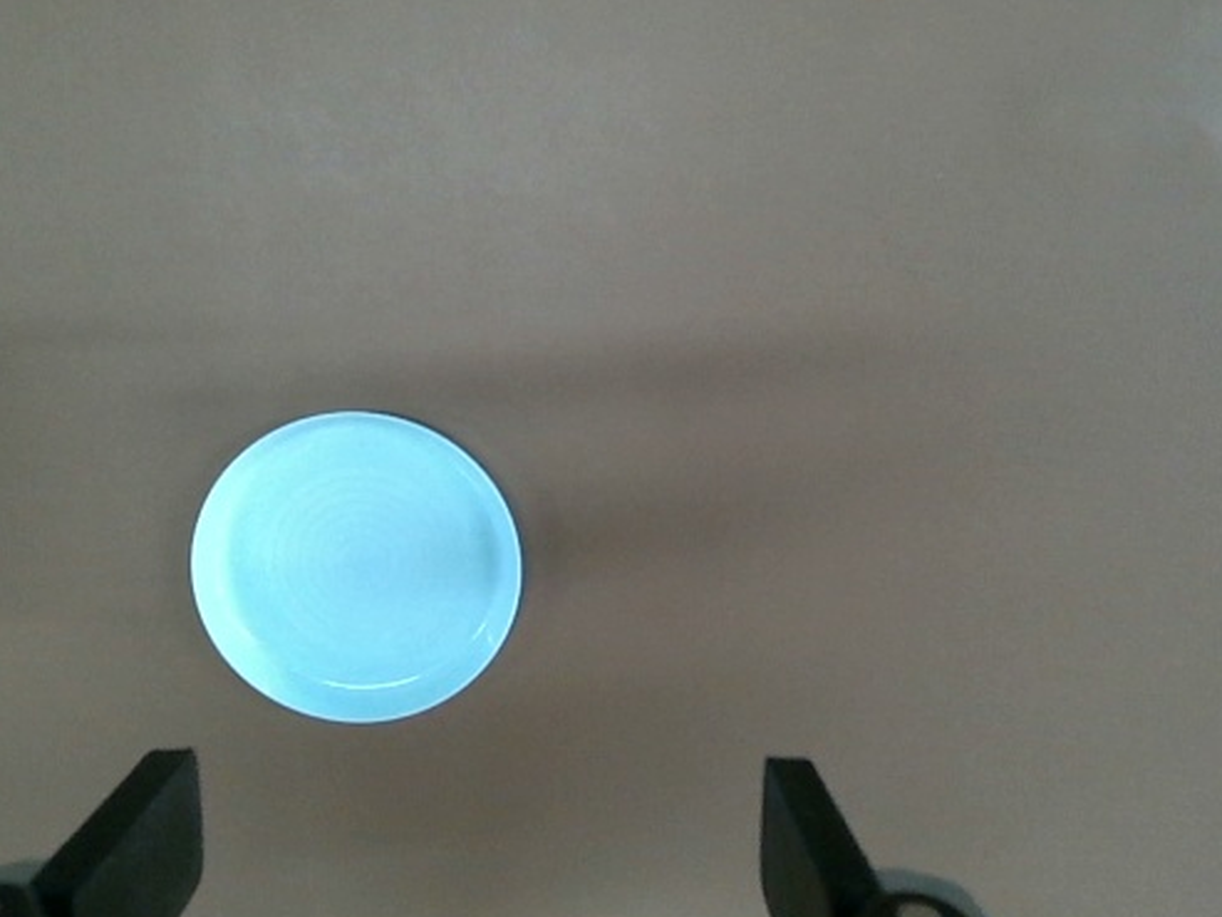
Is the pale blue plate more than 32 cm in width? Return a boolean.
Answer: False
From where this photo was taken, how far away is the pale blue plate, in centimetres?
Answer: 55.7 cm
